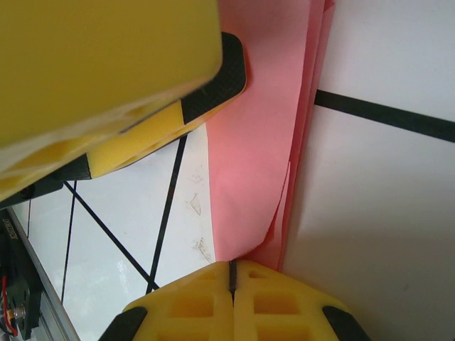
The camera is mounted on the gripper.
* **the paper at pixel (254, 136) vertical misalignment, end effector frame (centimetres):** up: 4.4
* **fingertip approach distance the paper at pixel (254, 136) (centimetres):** 1.4
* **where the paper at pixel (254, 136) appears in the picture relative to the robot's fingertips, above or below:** above
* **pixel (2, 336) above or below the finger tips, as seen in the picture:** below
